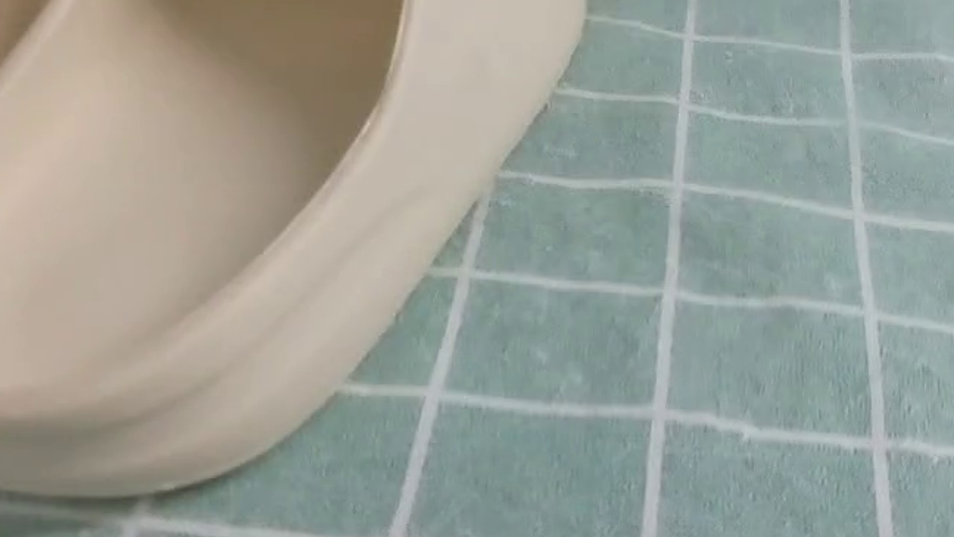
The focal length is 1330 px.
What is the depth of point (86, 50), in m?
0.305
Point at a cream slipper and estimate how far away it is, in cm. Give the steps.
Pixel: (150, 250)
Edges: (19, 46), (417, 281)
Size in pixels = sqrt((417 - 19)**2 + (281 - 46)**2) = 462 px
Real size ~ 10.0 cm
Distance from the camera = focal length * real size / size in pixels = 1330 * 10.0 / 462 = 28.8 cm
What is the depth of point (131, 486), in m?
0.254
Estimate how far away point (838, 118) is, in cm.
37.6
